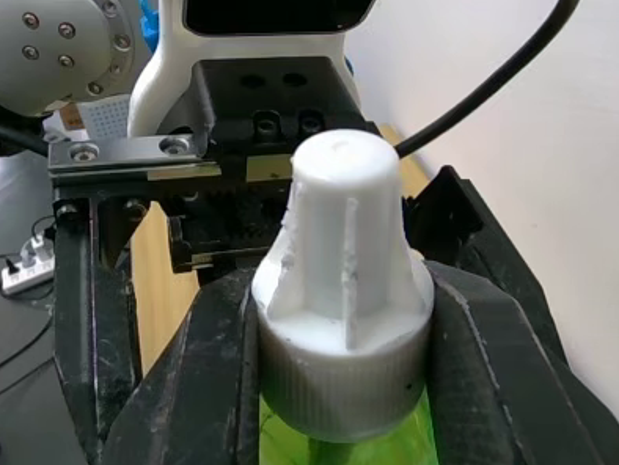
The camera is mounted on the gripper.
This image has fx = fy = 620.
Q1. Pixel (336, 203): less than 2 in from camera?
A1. No.

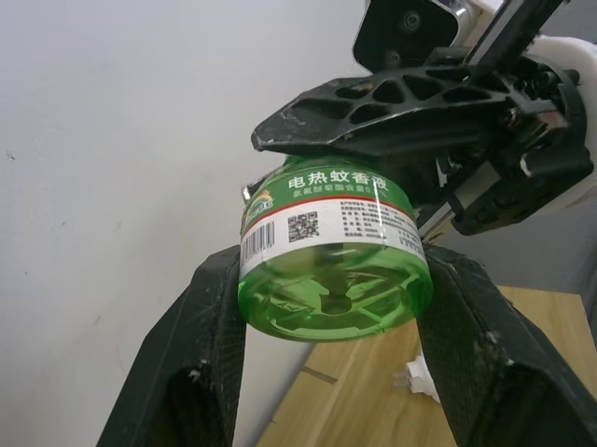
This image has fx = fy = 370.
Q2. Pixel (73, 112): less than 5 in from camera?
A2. No.

